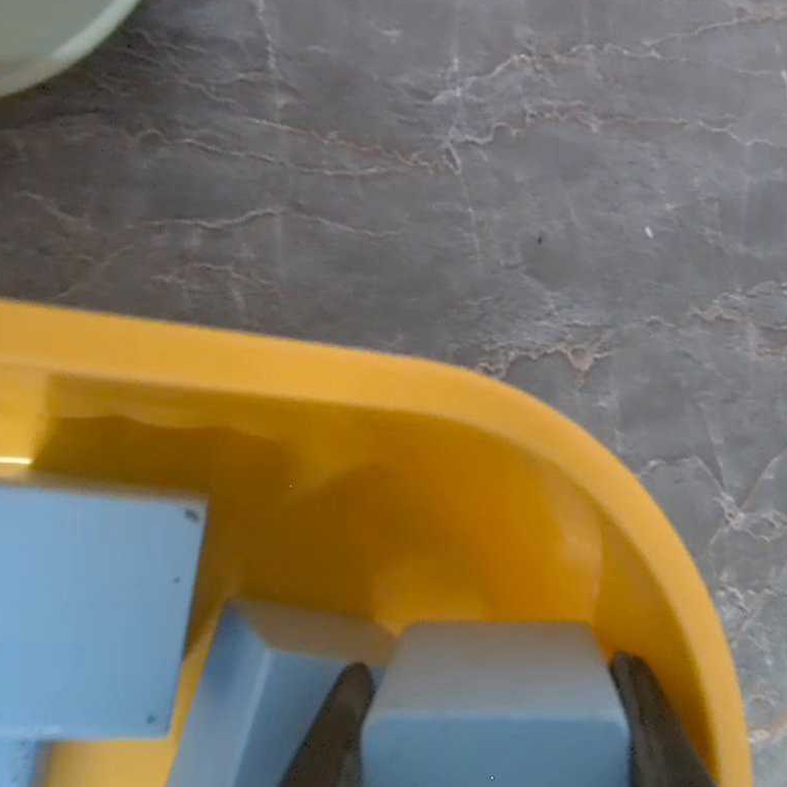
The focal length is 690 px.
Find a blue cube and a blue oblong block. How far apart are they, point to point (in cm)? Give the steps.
Blue cube: at (493, 738), depth ≈ 7.5 cm
Blue oblong block: at (71, 576), depth ≈ 9.5 cm
Difference in the image plane ≈ 5.9 cm
Depth difference = 9.5 − 7.5 = 2.0 cm
Total distance = √(difference in the image plane² + depth difference²) = √(5.9² + 2.0²) = 6.2 cm
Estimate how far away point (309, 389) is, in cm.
7.4
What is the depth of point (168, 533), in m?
0.100
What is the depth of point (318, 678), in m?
0.096
